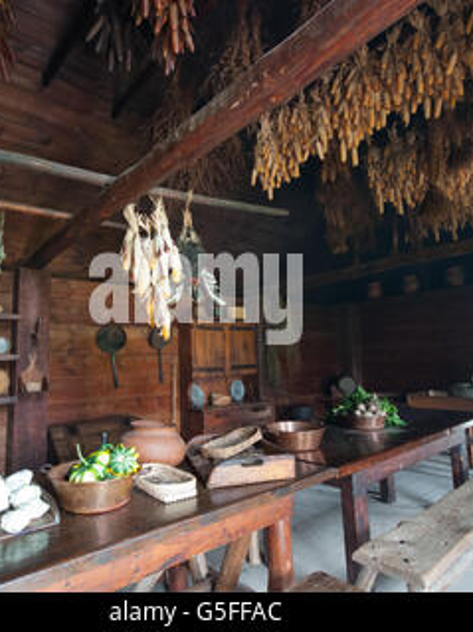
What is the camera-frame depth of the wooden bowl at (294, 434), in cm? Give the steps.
Opposite edges: (263, 436), (323, 436)
Physical size across the line of sight ≈ 35.8 cm
Size in the image = 323 - 263 = 60 px
Focal length ≈ 380 px
Distance = focal length × physical size / size in the image = 380 × 35.8 / 60 = 226.7 cm
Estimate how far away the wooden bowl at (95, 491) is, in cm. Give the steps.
Opposite edges: (44, 475), (131, 493)
Physical size across the line of sight ≈ 35.7 cm
Size in the image = √((131 - 44)² + (493 - 475)²) = 89 px
Distance = focal length × physical size / size in the image = 380 × 35.7 / 89 = 152.4 cm
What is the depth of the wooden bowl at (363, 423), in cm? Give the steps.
Opposite edges: (347, 422), (386, 422)
Physical size across the line of sight ≈ 31.2 cm
Size in the image = 386 - 347 = 39 px
Distance = focal length × physical size / size in the image = 380 × 31.2 / 39 = 304.0 cm
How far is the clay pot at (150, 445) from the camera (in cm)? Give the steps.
Opposite edges: (123, 442), (185, 442)
Physical size across the line of sight ≈ 32.2 cm
Size in the image = 185 - 123 = 62 px
Distance = focal length × physical size / size in the image = 380 × 32.2 / 62 = 197.4 cm
